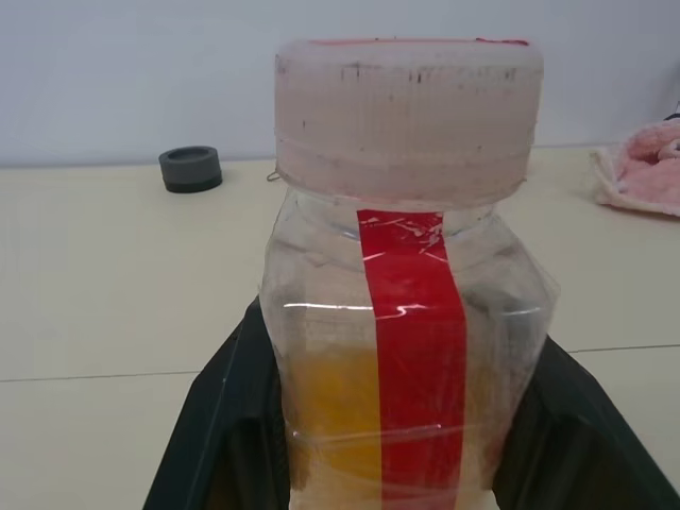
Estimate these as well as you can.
[request] Would you say the surface at <504, 492> or the surface at <123, 380> is farther from the camera?
[reply] surface at <123, 380>
[request] Please give distance of the surface at <473, 476> from the surface at <293, 428>. Measure in cm.
[reply] 3.0
[request] I need the actual distance from the surface at <123, 380> to the surface at <504, 492>, not the on-screen one. Measure in cm.
[reply] 20.8
